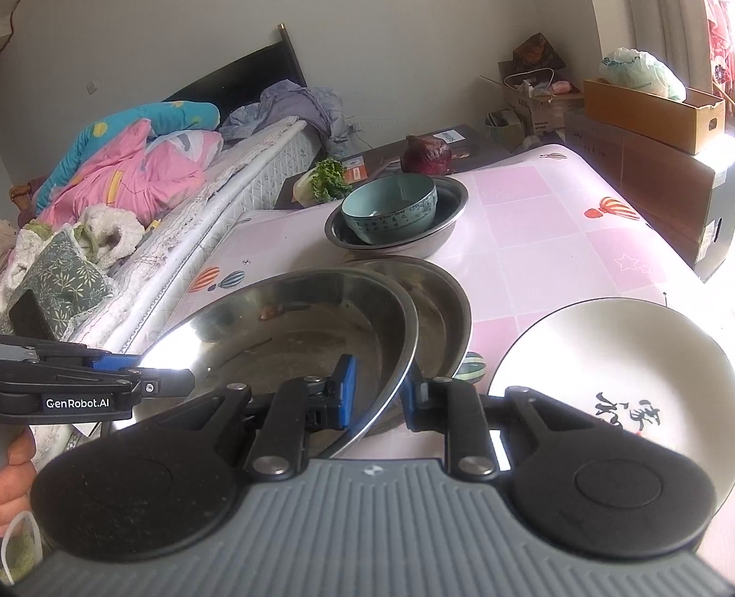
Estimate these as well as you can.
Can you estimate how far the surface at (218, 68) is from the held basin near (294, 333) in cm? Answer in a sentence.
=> The vector from the held basin near (294, 333) to the surface at (218, 68) has a length of 201.2 cm.
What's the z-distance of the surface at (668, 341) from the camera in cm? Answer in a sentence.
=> Along the camera's viewing axis, the surface at (668, 341) is 17.8 cm out.
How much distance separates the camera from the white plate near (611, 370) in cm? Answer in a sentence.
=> The camera depth at the white plate near (611, 370) is 20.5 cm.
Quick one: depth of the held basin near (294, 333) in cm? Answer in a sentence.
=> From the lens, the held basin near (294, 333) is about 21.5 cm away.
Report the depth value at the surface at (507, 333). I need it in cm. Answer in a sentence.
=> Along the camera's viewing axis, the surface at (507, 333) is 26.8 cm out.
